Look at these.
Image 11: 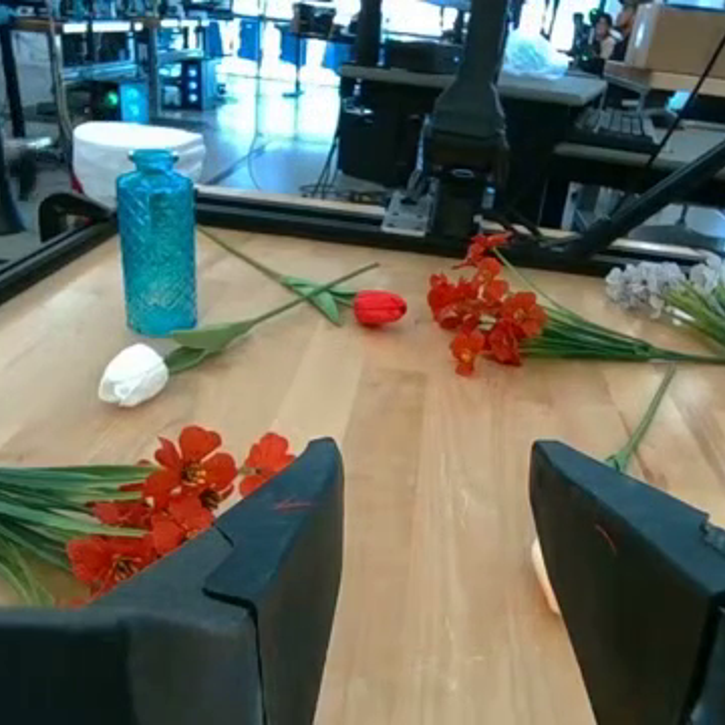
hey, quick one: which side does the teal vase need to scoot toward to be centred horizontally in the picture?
right
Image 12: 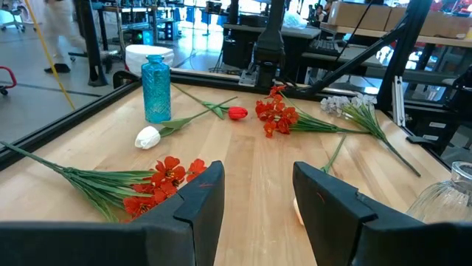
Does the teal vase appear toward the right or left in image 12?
left
